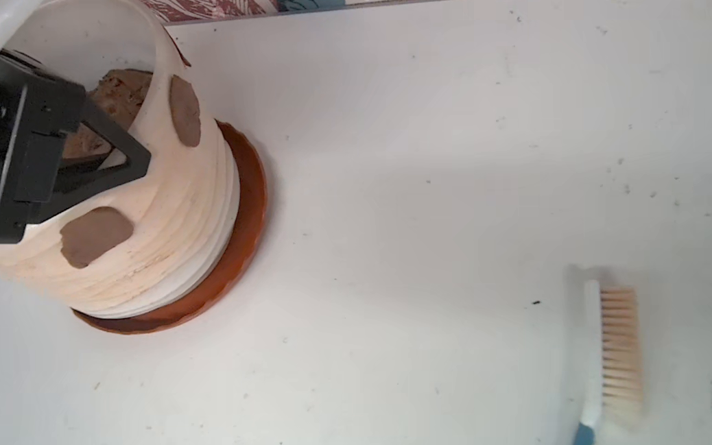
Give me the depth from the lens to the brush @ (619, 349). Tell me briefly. 0.310 m.
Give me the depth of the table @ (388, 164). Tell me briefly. 0.436 m.
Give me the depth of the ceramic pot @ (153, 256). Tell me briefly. 0.309 m.
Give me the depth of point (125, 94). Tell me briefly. 0.381 m.
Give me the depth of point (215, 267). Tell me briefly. 0.384 m.
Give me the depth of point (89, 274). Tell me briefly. 0.278 m.
